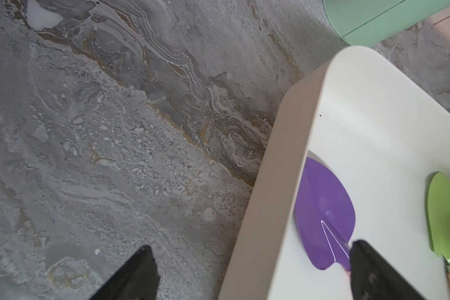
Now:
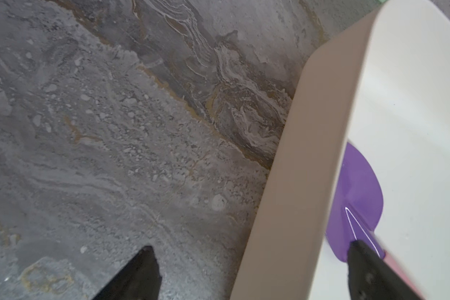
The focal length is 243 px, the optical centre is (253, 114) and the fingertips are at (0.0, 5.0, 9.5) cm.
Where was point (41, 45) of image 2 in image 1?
[73, 88]
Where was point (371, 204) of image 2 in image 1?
[344, 218]
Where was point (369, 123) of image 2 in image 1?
[340, 146]
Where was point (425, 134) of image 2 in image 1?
[392, 156]
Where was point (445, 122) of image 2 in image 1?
[407, 145]
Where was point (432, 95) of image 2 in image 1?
[391, 122]
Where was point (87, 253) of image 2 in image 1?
[100, 255]
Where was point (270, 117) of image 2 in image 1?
[253, 142]
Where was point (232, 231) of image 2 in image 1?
[220, 240]
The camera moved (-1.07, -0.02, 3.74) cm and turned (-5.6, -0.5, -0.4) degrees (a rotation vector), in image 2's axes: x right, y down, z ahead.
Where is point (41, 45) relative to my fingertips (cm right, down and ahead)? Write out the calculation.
In image 1: (73, 88)
Lens distortion: small
Corrected for the turn = (73, 88) rotated by (5.6, 0.5, 0.4) degrees = (74, 63)
Disparity in x = 74 - 41 = 33 px
Pixels from centre = 74 - 253 = -179 px
Depth = (focal length · move right - pixels from centre · move ahead) / disparity = (243 · (-1.07) - (-179) · 3.74) / 33 = (-260.01 - (-669.46)) / 33 = 409.45 / 33 = 12.4 cm
Right of the camera ≈ -10.8 cm
Down from the camera ≈ -3.3 cm
From the fingertips = (right, down, depth) - fingertips = (-10.8, -3.3, 12.4) - (0.0, 5.0, 9.5) = (-10.8, -8.3, 2.9) cm
Would closing now pinch that exact spot? no
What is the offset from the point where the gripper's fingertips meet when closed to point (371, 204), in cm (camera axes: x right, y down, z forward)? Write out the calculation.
In image 1: (344, 218)
Lens distortion: small
Corrected for the turn = (344, 218) rotated by (5.6, 0.5, 0.4) degrees = (342, 192)
Disparity in x = 342 - 371 = -29 px
Pixels from centre = 342 - 253 = 89 px
Depth = (focal length · move right - pixels from centre · move ahead) / disparity = (243 · (-1.07) - 89 · 3.74) / (-29) = (-260.01 - 332.86) / (-29) = -592.87 / (-29) = 20.4 cm
Right of the camera ≈ 9.9 cm
Down from the camera ≈ 7.1 cm
From the fingertips = (right, down, depth) - fingertips = (9.9, 7.1, 20.4) - (0.0, 5.0, 9.5) = (9.9, 2.1, 10.9) cm
Would closing now pinch that exact spot? no
